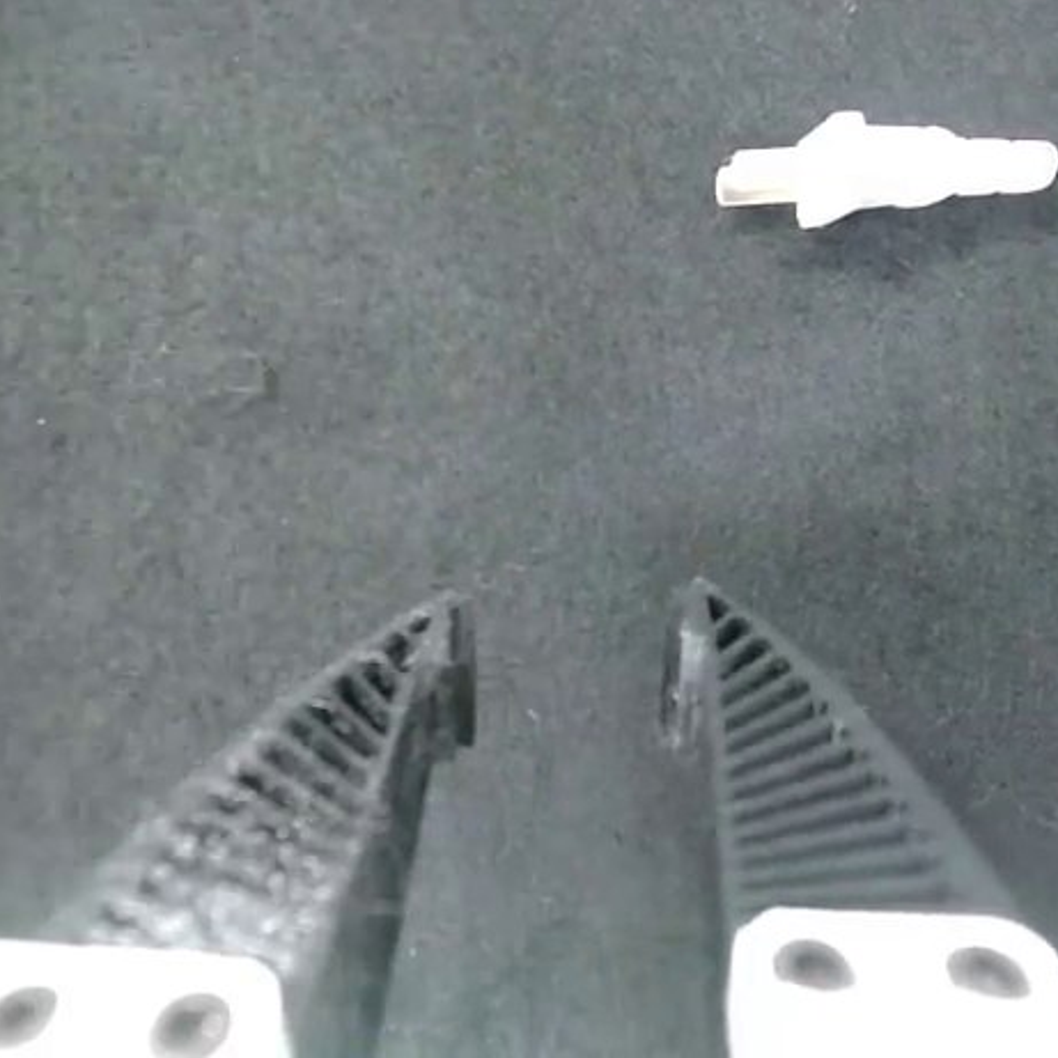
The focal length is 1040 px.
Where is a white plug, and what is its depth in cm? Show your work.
Position in the image: (852, 164)
Opposite edges: (717, 188), (1011, 140)
Size in pixels = sqrt((1011 - 717)^2 + (188 - 140)^2) = 298 px
True size: about 4.6 cm
Distance from the camera = focal length * true size / size in pixels = 1040 * 4.6 / 298 = 16.1 cm
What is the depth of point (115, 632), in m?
0.17
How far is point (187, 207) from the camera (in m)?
0.18
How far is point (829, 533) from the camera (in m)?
0.17
